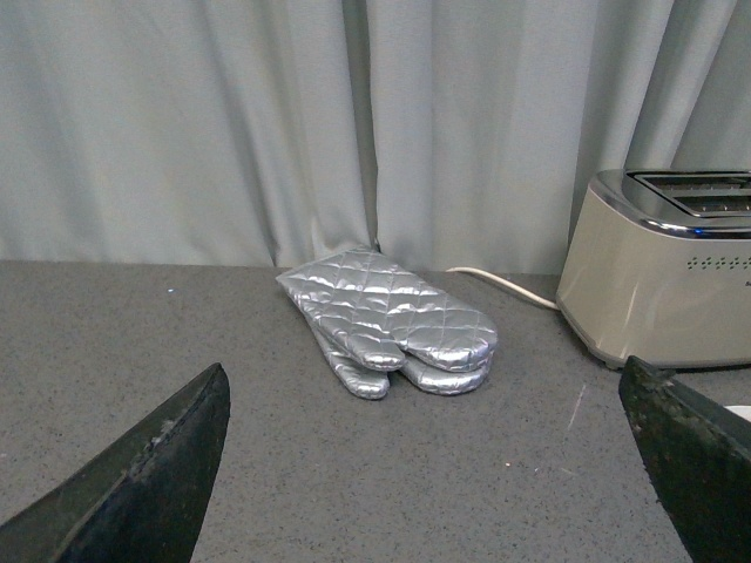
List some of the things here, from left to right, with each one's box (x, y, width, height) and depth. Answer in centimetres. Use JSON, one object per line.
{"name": "white curtain", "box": [0, 0, 751, 273], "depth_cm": 58.2}
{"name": "silver oven mitt", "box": [277, 247, 219, 147], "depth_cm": 54.4}
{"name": "white object", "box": [556, 170, 195, 197], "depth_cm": 43.8}

